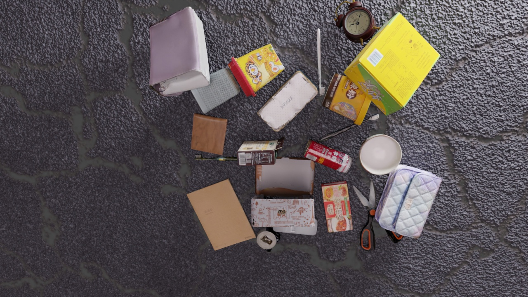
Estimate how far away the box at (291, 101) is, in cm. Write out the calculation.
Edge pixels: (265, 123), (309, 79)
Physical size ≈ 17.1 cm
Size in pixels = sqrt((309 - 265)^2 + (123 - 79)^2) = 62 px
Focal length ≈ 380 px
Depth = focal length * physical size / size in pixels = 380 * 17.1 / 62 = 104.8 cm
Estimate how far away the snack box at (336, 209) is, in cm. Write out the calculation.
Edge pixels: (333, 182), (340, 231)
Physical size ≈ 14.8 cm
Size in pixels = sqrt((340 - 333)^2 + (231 - 182)^2) = 49 px
Depth = focal length * physical size / size in pixels = 380 * 14.8 / 49 = 114.8 cm
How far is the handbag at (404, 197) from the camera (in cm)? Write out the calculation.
Edge pixels: (419, 169), (394, 232)
Physical size ≈ 19.2 cm
Size in pixels = sqrt((419 - 394)^2 + (232 - 169)^2) = 68 px
Depth = focal length * physical size / size in pixels = 380 * 19.2 / 68 = 107.3 cm
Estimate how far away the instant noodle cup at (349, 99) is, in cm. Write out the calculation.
Edge pixels: (328, 86), (368, 109)
Physical size ≈ 12.1 cm
Size in pixels = sqrt((368 - 328)^2 + (109 - 86)^2) = 46 px
Depth = focal length * physical size / size in pixels = 380 * 12.1 / 46 = 100.0 cm
